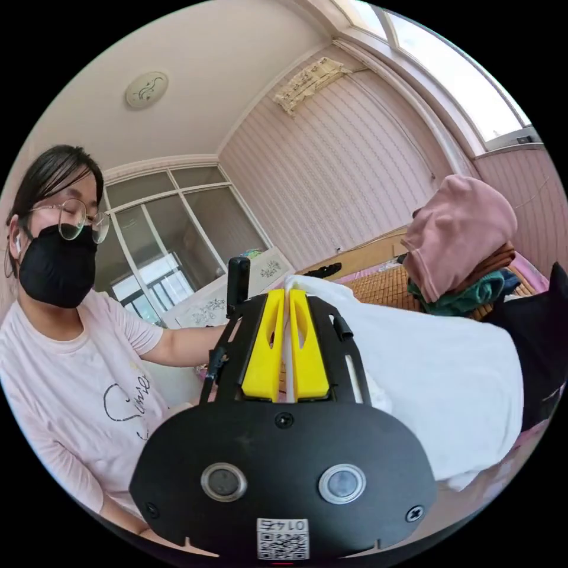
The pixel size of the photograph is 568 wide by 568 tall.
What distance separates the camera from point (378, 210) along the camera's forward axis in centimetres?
165.7

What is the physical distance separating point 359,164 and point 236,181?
1.930 meters

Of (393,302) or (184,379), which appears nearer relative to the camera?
(393,302)

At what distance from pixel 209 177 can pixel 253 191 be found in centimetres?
92.2

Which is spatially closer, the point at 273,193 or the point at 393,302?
the point at 393,302

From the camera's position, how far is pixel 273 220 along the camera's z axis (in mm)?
2430

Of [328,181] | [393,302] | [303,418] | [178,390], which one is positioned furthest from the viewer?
[328,181]

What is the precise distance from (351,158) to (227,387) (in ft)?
7.548

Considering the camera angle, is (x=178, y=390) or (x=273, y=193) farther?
(x=273, y=193)

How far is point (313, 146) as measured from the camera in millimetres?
1613

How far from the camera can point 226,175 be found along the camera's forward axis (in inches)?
94.69

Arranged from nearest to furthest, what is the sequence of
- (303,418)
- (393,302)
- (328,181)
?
(303,418) → (393,302) → (328,181)

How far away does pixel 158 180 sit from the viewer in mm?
1750

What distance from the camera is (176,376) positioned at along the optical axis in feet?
4.277

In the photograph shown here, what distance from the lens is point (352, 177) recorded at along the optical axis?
1.610m

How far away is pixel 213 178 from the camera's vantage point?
237.4cm

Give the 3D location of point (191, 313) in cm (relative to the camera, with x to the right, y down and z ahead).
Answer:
(-90.1, 22.5, 147.2)

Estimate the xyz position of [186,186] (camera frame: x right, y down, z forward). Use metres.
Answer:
(-1.535, -1.619, 2.035)

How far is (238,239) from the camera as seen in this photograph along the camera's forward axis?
98.64 inches

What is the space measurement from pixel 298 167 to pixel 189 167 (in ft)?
6.172

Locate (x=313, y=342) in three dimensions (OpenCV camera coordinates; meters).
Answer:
(0.014, 0.025, 0.077)

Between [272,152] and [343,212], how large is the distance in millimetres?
1335

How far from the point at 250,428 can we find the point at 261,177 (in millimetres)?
2759
